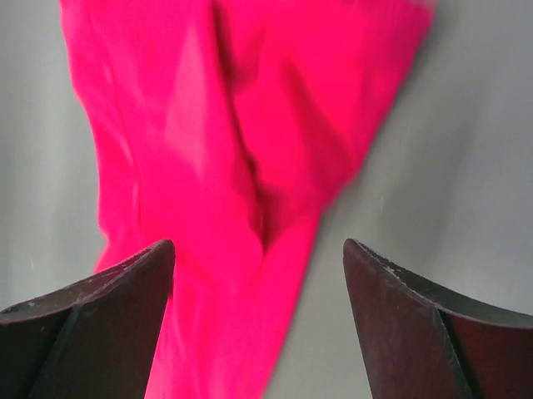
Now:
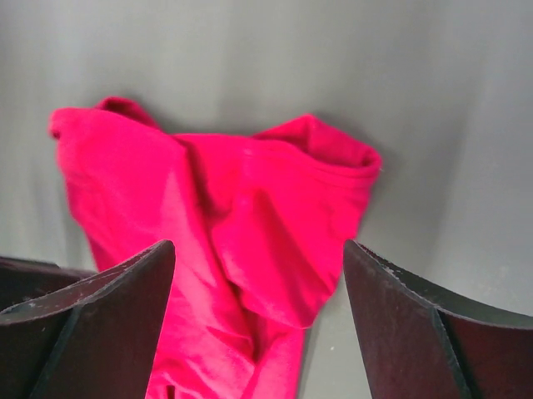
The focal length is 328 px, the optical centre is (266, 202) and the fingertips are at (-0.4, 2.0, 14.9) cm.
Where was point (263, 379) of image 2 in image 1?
[269, 266]
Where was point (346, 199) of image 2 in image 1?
[387, 57]
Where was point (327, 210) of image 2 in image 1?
[364, 70]
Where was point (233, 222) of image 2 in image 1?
[257, 88]
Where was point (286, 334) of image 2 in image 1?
[298, 223]
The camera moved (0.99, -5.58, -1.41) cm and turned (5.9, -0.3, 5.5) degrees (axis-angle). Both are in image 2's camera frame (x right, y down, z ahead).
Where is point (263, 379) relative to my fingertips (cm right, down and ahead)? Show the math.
Match in image 1: (269, 266)
Lens distortion: small
With the camera's turn undone = (269, 266) rotated by (-5.9, 0.3, -5.5) degrees = (279, 301)
Parallax in y = 301 - 379 = -78 px
Pixels from centre = 301 - 202 = 99 px
Depth = (focal length · move down - pixels from centre · move ahead) / parallax = (328 · (-5.58) - 99 · (-1.41)) / (-78) = (-1830.24 - (-139.59)) / (-78) = -1690.65 / (-78) = 21.7 cm
Right of the camera ≈ -0.2 cm
Down from the camera ≈ 11.9 cm
From the fingertips = (right, down, depth) - fingertips = (-0.2, 11.9, 21.7) - (-0.4, 2.0, 14.9) = (0.2, 9.9, 6.8) cm
Between the fingers? no
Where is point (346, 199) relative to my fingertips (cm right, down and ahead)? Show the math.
Match in image 1: (387, 57)
Lens distortion: small
With the camera's turn undone = (387, 57) rotated by (-5.9, 0.3, -5.5) degrees = (372, 85)
Parallax in y = 85 - 199 = -114 px
Pixels from centre = 85 - 202 = -117 px
Depth = (focal length · move down - pixels from centre · move ahead) / parallax = (328 · (-5.58) - (-117) · (-1.41)) / (-114) = (-1830.24 - 164.97) / (-114) = -1995.21 / (-114) = 17.5 cm
Right of the camera = (x - centre x) · depth / focal length = (346 - 266) · 17.5 / 328 = 4.3 cm
Down from the camera = (y - centre y) · depth / focal length = (199 - 202) · 17.5 / 328 = -0.2 cm
From the fingertips = (right, down, depth) - fingertips = (4.3, -0.2, 17.5) - (-0.4, 2.0, 14.9) = (4.7, -2.2, 2.6) cm
Between the fingers? no
